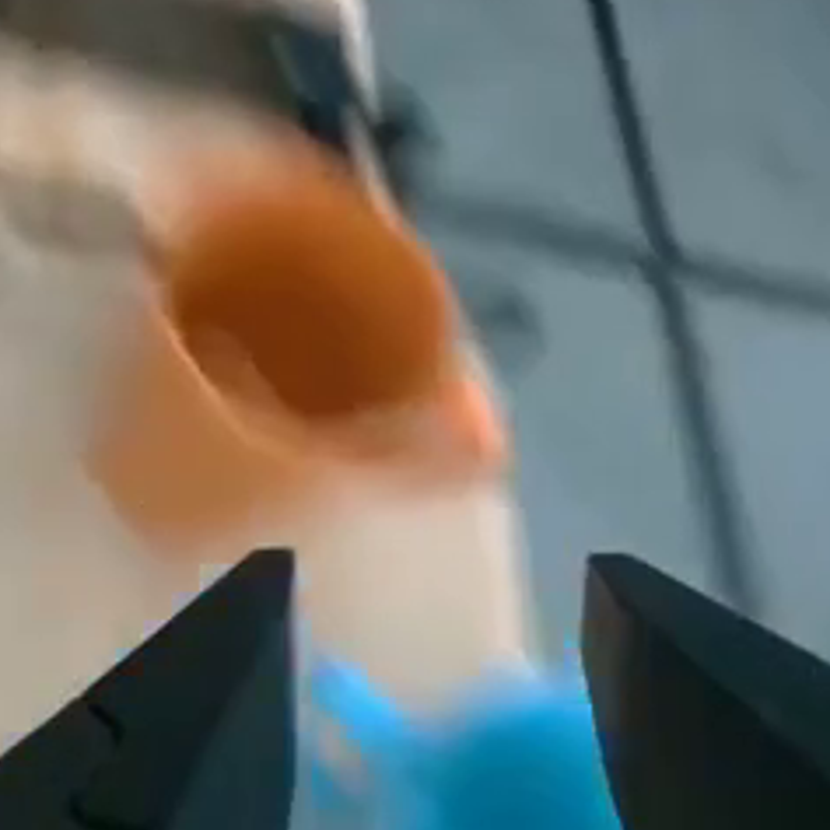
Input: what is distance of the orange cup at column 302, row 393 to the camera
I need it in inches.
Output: 13.4 inches
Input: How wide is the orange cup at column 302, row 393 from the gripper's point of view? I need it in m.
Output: 0.097 metres
